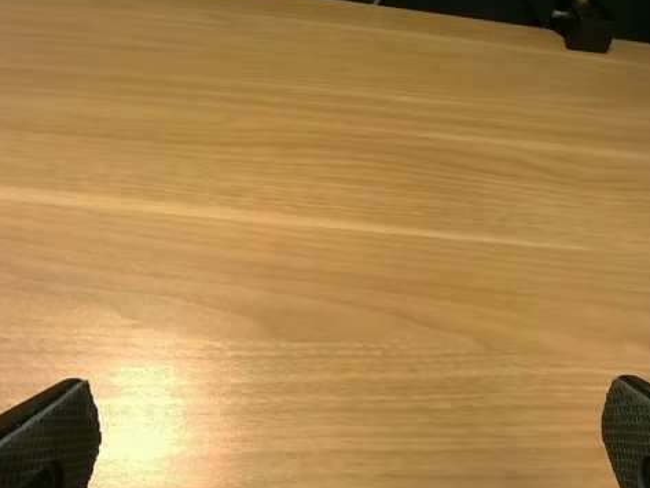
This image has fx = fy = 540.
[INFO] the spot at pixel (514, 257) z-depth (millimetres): 310
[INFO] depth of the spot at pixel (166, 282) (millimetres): 270
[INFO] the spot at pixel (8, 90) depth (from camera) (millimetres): 375
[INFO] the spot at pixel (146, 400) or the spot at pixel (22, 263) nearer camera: spot at pixel (146, 400)
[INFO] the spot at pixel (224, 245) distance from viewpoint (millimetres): 292
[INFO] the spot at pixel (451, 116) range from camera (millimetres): 418
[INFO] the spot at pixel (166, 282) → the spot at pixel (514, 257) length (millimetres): 193
